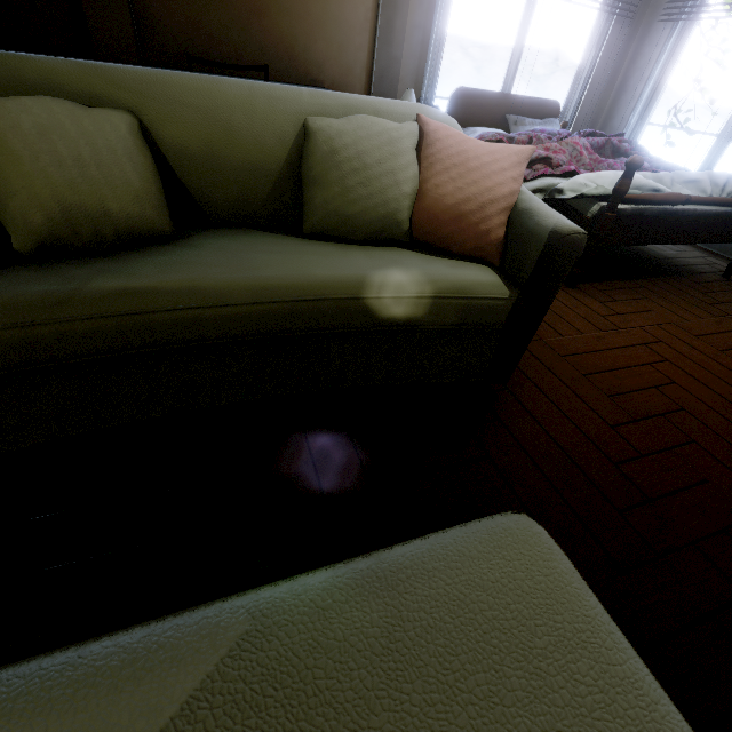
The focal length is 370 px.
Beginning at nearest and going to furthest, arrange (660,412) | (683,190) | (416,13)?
(660,412) → (683,190) → (416,13)

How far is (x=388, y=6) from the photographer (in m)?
3.07

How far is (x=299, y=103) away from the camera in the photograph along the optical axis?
1.21 meters

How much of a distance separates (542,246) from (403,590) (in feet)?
3.41

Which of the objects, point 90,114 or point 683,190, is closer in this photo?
point 90,114

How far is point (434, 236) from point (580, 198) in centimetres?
163

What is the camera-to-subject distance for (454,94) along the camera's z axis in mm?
3580

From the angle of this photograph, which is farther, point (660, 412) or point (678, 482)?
point (660, 412)

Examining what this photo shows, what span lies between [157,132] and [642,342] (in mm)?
2351

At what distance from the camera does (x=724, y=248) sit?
3422 millimetres

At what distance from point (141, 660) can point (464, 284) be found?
111 cm

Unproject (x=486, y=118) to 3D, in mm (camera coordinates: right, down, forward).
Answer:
(1260, -2586, 3822)

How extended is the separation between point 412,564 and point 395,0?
4.20 m

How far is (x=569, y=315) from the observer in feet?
6.95

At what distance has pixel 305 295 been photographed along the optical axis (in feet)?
3.31

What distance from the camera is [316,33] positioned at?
3.03 meters

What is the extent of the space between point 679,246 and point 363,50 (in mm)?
3449

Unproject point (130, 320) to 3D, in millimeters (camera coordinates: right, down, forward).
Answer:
(-557, -107, 867)

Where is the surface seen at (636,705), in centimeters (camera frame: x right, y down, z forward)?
(34, 43, 46)

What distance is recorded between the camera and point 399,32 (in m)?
3.21

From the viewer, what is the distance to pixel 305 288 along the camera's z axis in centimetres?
102

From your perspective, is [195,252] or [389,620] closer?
[389,620]

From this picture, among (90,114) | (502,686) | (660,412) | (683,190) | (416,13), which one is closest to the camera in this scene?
(502,686)
